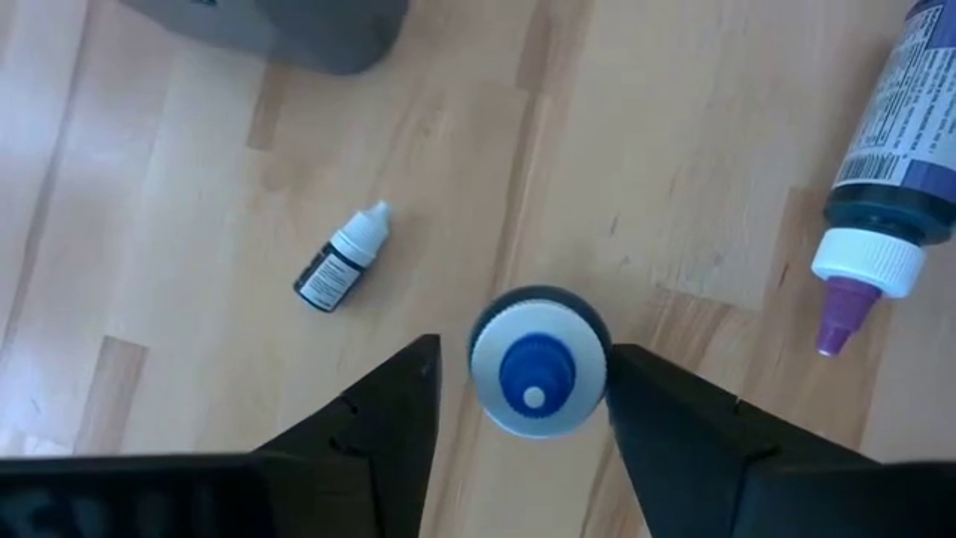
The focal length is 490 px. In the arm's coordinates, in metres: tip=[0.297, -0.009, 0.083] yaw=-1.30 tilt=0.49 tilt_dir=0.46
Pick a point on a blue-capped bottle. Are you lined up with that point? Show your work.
Blue-capped bottle: at (534, 363)
Spot straight below the gripper: (526, 358)
Error right in the image ≈ 0.002 m
Error up in the image ≈ -0.001 m
Image right, in the arm's axes = (cos(yaw), sin(yaw)) = (cos(-1.30), sin(-1.30)) = (0.267, -0.964)
Image up, in the arm's axes = (-sin(yaw), cos(yaw)) = (0.964, 0.267)
Move = error right × image right + error up × image up = 0.002 × (0.267, -0.964) + (-0.001) × (0.964, 0.267) = (0.000, -0.002) m
Goal = tip + move = (0.297, -0.009) + (0.000, -0.002) = (0.297, -0.011) m
Length of the move = √(0.000² + (-0.002)²) = 0.002 m
Lined up (within 0.02 m)? 0.002 < 0.02, so yes
